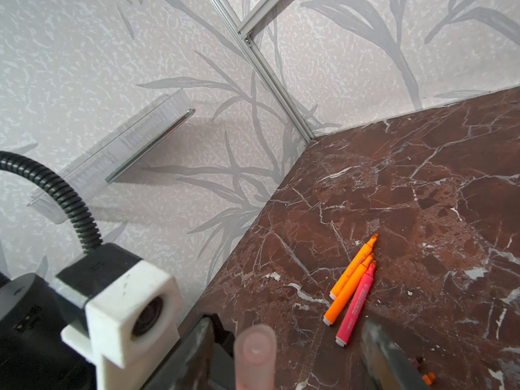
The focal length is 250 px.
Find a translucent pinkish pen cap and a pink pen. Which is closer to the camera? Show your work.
Translucent pinkish pen cap: pixel (254, 345), depth ≈ 9.2 cm
Pink pen: pixel (364, 285), depth ≈ 36.0 cm
Depths: 9.2 < 36.0
Closer to the camera: translucent pinkish pen cap
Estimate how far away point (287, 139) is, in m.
0.90
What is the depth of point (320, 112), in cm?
83.3
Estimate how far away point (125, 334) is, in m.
0.10
